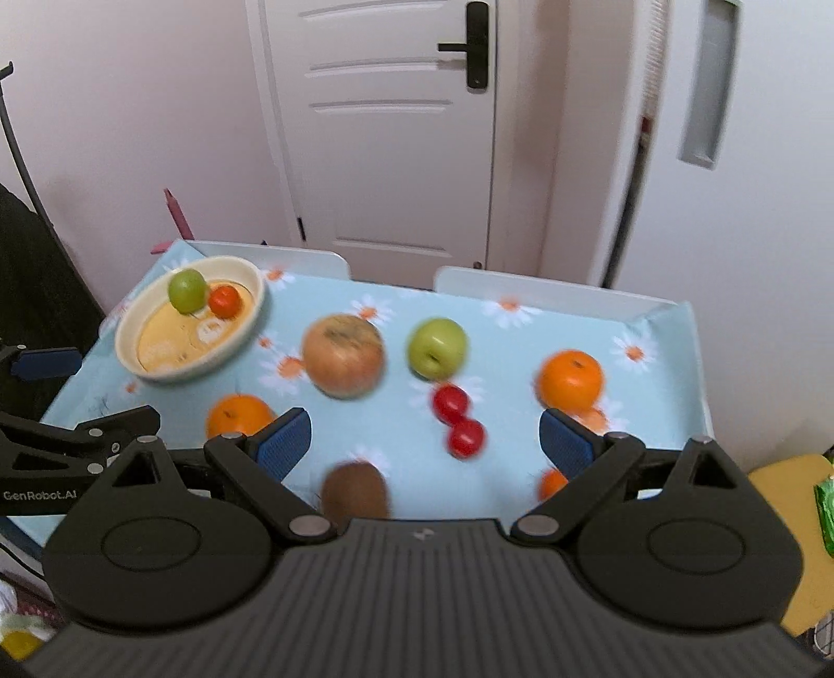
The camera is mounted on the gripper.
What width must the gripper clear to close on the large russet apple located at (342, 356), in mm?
Best guess: 71 millimetres.
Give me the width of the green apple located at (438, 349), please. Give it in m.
0.051 metres, roughly.
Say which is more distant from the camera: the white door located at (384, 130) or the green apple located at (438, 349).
That would be the white door.
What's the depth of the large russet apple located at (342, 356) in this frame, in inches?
Estimated at 11.8 inches.
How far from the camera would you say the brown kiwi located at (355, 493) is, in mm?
Close to 241 millimetres.
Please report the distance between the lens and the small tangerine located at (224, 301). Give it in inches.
Depth: 15.6 inches.
